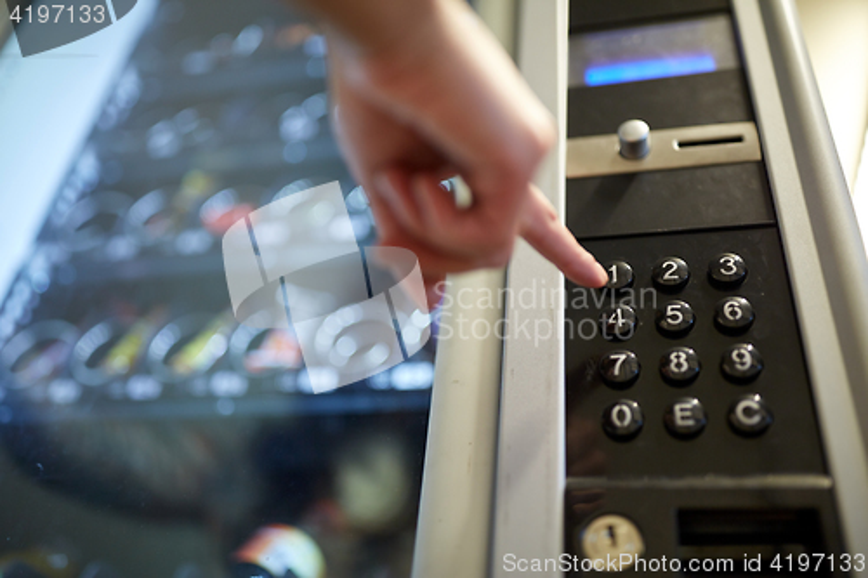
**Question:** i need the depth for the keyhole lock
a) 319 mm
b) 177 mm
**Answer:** a)

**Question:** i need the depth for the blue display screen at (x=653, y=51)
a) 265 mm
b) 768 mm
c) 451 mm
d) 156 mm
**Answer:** c)

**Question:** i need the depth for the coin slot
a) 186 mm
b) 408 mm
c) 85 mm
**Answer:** b)

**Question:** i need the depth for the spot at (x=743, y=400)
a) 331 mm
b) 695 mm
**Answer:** a)

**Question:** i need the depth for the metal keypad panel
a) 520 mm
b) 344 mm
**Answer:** b)

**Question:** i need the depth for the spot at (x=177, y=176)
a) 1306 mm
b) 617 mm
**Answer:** b)

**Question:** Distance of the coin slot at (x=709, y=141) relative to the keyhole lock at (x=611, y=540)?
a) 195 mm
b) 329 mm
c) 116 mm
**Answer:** a)

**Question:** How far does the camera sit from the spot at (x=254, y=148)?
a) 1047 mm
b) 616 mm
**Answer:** b)

